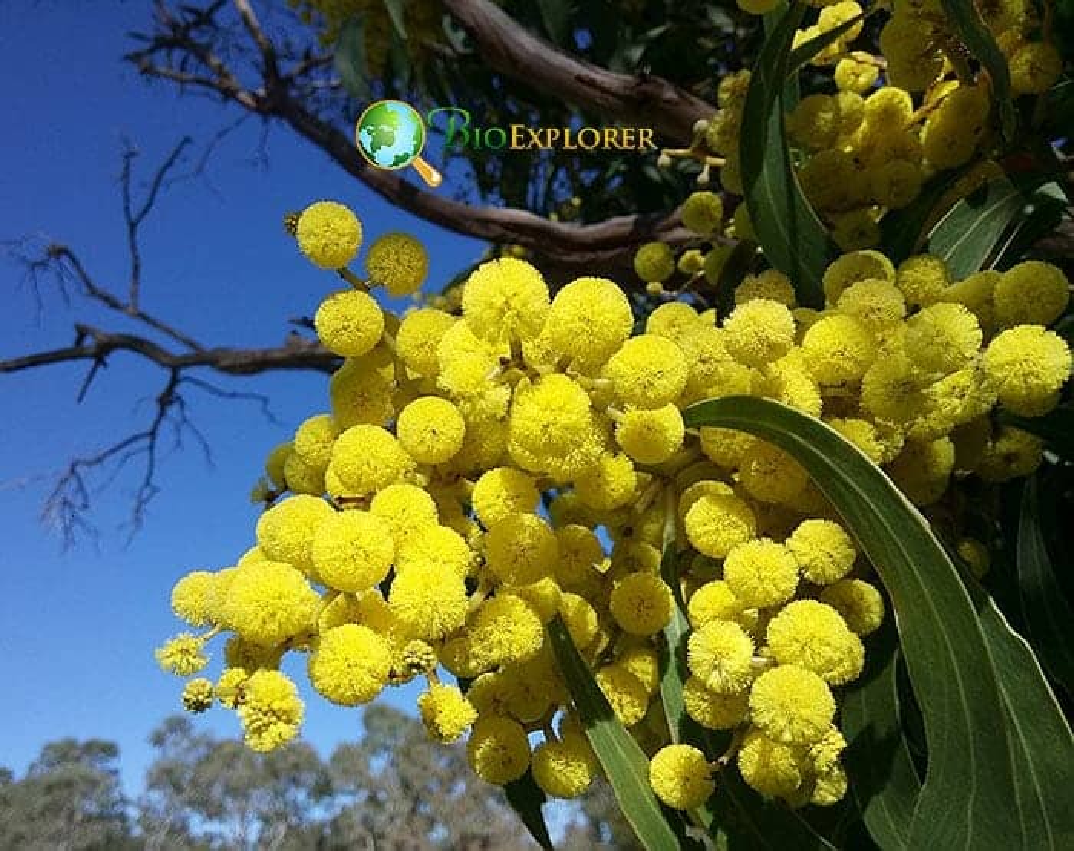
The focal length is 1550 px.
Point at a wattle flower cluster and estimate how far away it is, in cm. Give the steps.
Pixel: (594, 492)
Opposite edges: (177, 609), (1067, 376)
Apparent size = sqrt((1067 - 177)^2 + (609 - 376)^2) = 920 px
Physical size ≈ 9.4 cm
Distance = focal length * physical size / apparent size = 1550 * 9.4 / 920 = 15.8 cm
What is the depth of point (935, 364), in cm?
15.8
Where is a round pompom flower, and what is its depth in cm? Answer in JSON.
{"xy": [553, 428], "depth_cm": 14.7}
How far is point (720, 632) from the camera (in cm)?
15.4
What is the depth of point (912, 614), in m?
0.16
